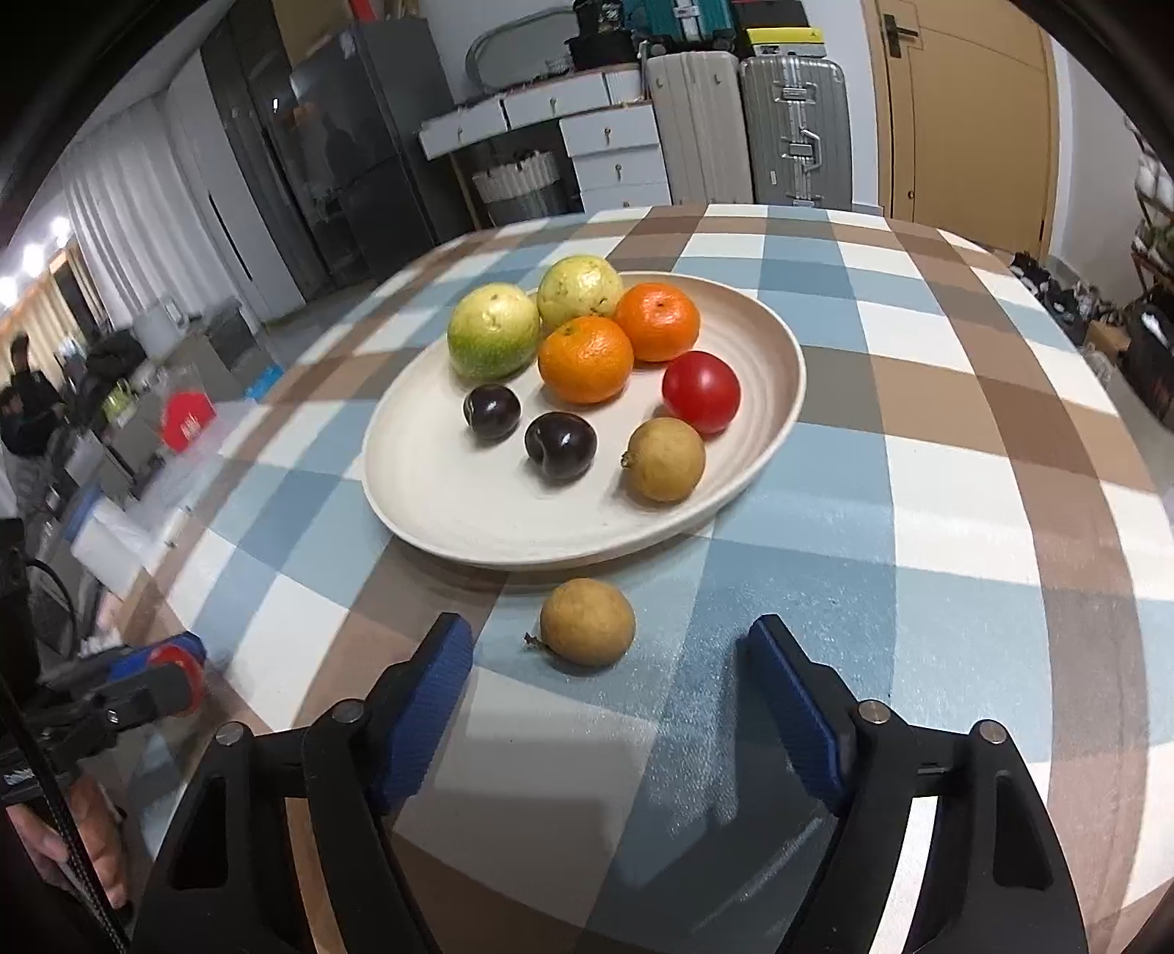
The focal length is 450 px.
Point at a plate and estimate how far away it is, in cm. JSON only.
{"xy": [467, 501], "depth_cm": 19.7}
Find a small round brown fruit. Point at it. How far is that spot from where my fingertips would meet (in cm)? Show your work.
Where the fingertips would meet: pixel (612, 632), depth ≈ 12.9 cm
Small round brown fruit: pixel (662, 461), depth ≈ 15.6 cm
Ahead = object depth - fingertip depth = 15.6 - 12.9 = 2.7 cm
Right of the fingertips ≈ 1.8 cm
Down from the fingertips ≈ -5.2 cm
Total distance = √(ahead² + right² + down²) = √(2.7² + 1.8² + (-5.2)²) = 6.1 cm
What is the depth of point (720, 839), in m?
0.099
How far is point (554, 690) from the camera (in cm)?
13.9
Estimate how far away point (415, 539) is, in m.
0.154
